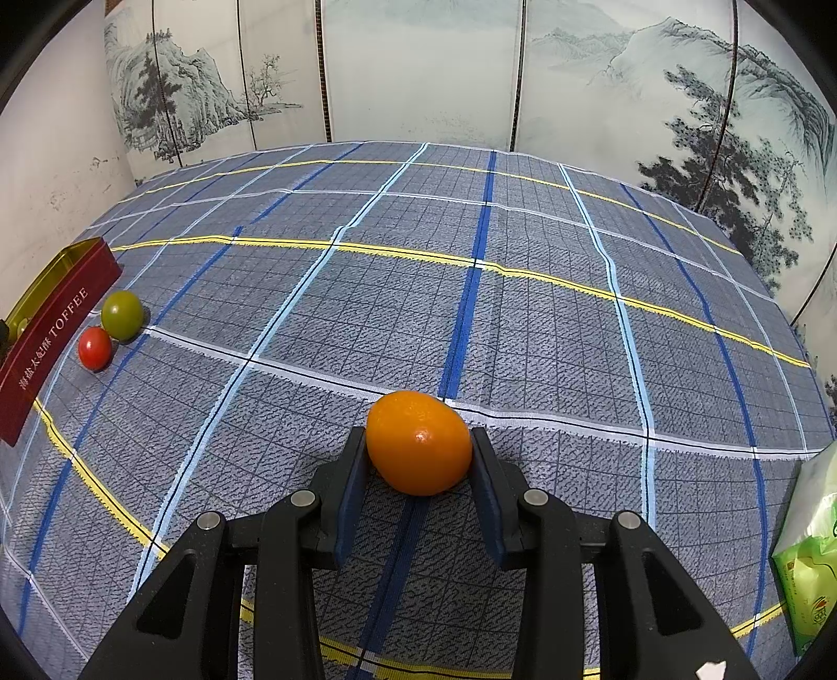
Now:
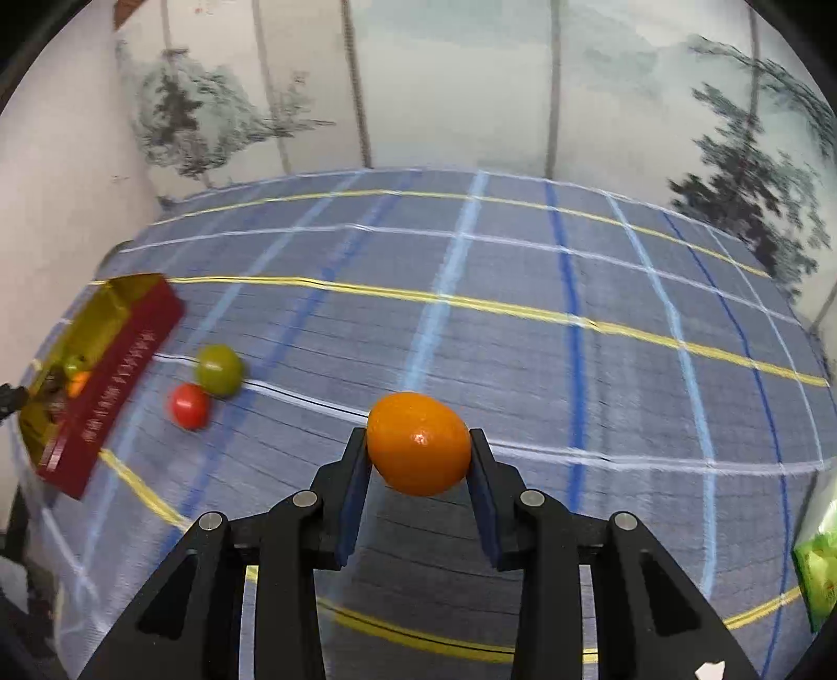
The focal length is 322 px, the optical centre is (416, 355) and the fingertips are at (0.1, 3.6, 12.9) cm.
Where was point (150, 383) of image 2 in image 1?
[76, 335]
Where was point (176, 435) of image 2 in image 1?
[82, 377]
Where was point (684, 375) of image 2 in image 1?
[618, 328]
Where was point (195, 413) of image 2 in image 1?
[98, 355]
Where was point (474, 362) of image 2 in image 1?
[348, 302]
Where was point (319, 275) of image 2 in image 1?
[232, 232]
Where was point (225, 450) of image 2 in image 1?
[113, 388]
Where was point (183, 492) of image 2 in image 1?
[78, 427]
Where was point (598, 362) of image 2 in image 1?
[495, 304]
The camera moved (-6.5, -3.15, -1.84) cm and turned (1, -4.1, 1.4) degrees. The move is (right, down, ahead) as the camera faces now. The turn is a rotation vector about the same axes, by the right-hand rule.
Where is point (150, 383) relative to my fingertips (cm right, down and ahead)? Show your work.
Same point in image 1: (76, 335)
Lens distortion: too large to triangulate
Depth ≈ 20.9 cm
Right of the camera ≈ -23.2 cm
Down from the camera ≈ 2.5 cm
From the fingertips = (right, down, depth) - fingertips = (-23.2, 2.5, 20.9) - (0.1, 3.6, 12.9) = (-23.3, -1.1, 8.0) cm
Would the fingertips close on that exact spot? no
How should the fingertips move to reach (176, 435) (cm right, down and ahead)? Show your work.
Same point in image 1: (82, 377)
Lens distortion: too large to triangulate
Depth ≈ 17.6 cm
Right of the camera ≈ -17.1 cm
Down from the camera ≈ 5.7 cm
From the fingertips = (right, down, depth) - fingertips = (-17.1, 5.7, 17.6) - (0.1, 3.6, 12.9) = (-17.2, 2.1, 4.7) cm
Would the fingertips close on that exact spot? no
